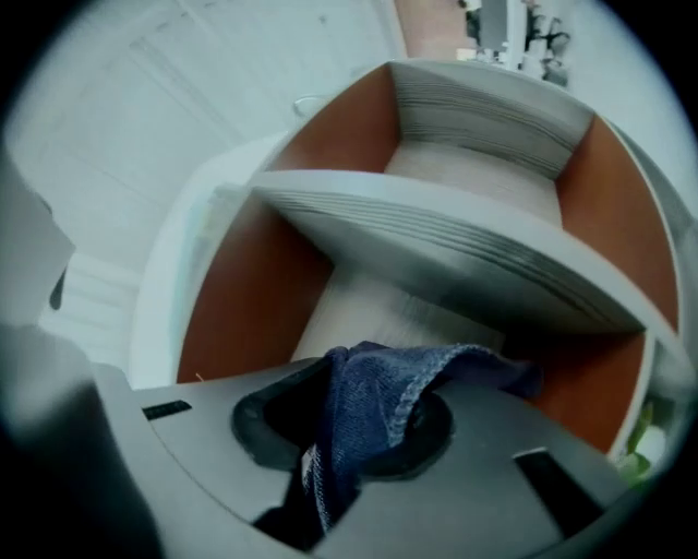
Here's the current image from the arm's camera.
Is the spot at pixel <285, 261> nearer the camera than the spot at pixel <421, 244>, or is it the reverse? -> The closer one is the spot at pixel <421, 244>.
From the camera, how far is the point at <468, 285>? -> Maybe 7.9 cm.
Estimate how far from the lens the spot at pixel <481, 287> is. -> About 7.3 cm from the camera.
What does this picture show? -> It shows a wide-angle view of a gripper holding dark blue cloth in front of an open, divided unit with reddish-brown sides.
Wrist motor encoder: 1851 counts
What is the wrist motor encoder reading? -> The wrist motor encoder reads 1851 counts.
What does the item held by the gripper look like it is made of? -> It looks like woven fabric, similar to denim.
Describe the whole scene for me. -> A grey gripper with black pads holds a piece of dark blue fabric with a lighter stitched edge. Behind it is an open unit with two compartments that have reddish-brown sides and pale, ridged panels. The surroundings are mostly pale, with a few dark and light items in the background at the top and something green near the lower right edge.
